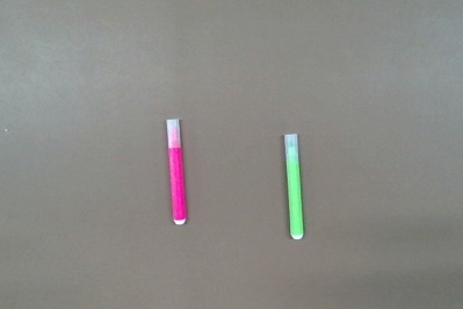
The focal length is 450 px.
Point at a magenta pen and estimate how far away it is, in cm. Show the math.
Position in the image: (175, 175)
Opposite edges: (172, 120), (180, 224)
Apparent span = √((180 − 172)² + (224 − 120)²) = 104 px
Actual span ≈ 13.3 cm
Distance from the camera = focal length × actual span ÷ apparent span = 450 × 13.3 ÷ 104 = 57.5 cm
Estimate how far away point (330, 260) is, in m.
0.582
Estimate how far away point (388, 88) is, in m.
0.545
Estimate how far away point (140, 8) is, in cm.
54.8
